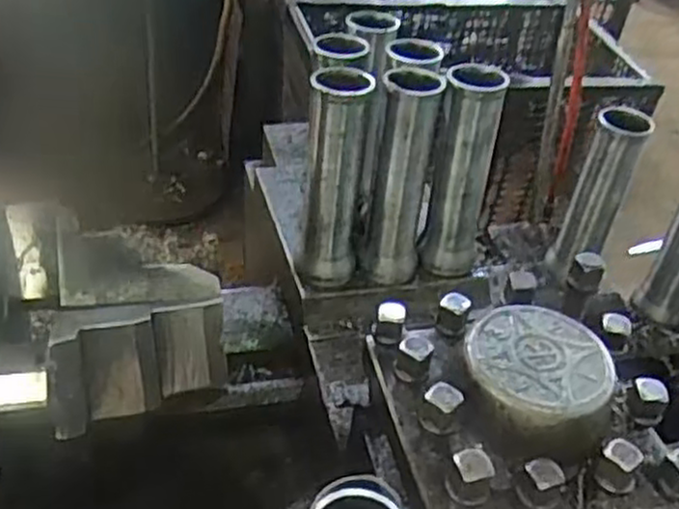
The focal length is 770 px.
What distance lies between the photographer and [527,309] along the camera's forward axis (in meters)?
0.452

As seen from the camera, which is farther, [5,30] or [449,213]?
[5,30]

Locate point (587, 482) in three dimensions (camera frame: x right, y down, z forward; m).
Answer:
(0.130, 0.119, 0.402)

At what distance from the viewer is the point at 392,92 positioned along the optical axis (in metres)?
0.613

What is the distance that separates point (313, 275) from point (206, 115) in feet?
6.051

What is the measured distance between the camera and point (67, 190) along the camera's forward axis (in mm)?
2478

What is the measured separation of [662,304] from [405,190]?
0.332 m

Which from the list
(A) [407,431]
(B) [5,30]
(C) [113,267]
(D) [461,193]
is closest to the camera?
(A) [407,431]

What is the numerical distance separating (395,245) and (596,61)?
4.912 feet

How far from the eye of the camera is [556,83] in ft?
2.751

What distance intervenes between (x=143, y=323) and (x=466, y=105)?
325 millimetres

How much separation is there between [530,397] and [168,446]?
43.1 cm

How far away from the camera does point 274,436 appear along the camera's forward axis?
729mm

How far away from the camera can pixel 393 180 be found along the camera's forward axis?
2.165ft

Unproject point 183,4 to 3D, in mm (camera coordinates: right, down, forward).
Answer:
(-469, -753, 2295)

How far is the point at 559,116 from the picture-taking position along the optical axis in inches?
33.55

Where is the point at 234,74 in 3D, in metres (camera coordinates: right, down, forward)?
(-0.310, -0.533, 2.262)

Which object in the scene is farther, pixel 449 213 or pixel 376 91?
pixel 449 213

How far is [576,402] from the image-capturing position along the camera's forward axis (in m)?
0.403

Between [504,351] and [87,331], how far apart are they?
9.65 inches

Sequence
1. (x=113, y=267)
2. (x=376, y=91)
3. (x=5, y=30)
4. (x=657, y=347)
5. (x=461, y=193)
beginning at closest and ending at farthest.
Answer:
(x=113, y=267) < (x=376, y=91) < (x=461, y=193) < (x=657, y=347) < (x=5, y=30)

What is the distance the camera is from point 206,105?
2.418 m

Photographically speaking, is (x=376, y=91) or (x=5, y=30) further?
(x=5, y=30)
